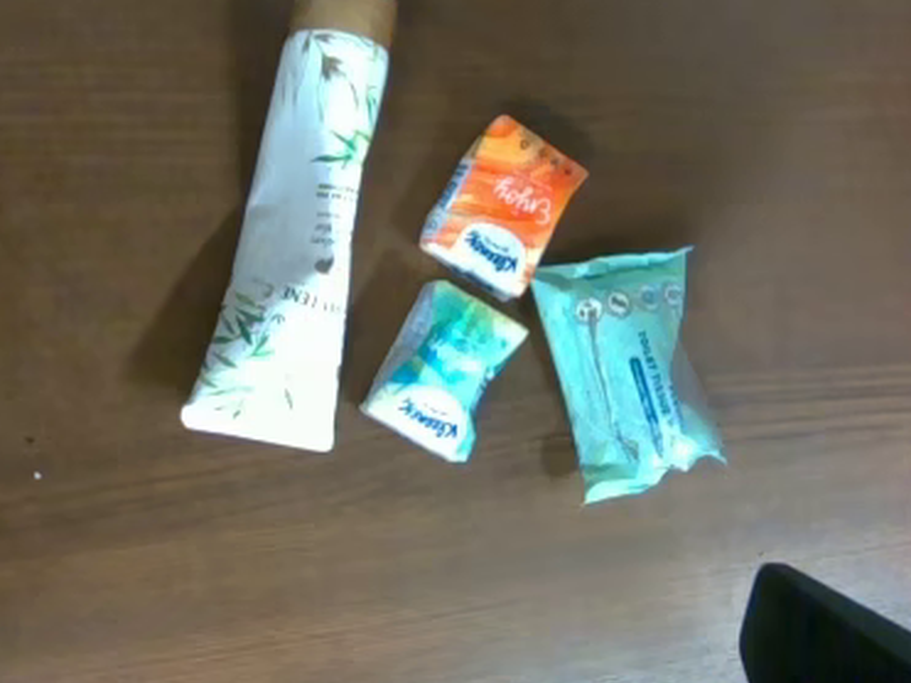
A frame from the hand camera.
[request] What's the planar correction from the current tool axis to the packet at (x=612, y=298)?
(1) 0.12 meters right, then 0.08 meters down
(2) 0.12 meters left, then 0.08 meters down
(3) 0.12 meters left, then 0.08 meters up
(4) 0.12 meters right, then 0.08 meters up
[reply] (1) 0.12 meters right, then 0.08 meters down
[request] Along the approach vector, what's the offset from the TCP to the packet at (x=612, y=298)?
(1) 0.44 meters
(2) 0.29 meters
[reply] (2) 0.29 meters
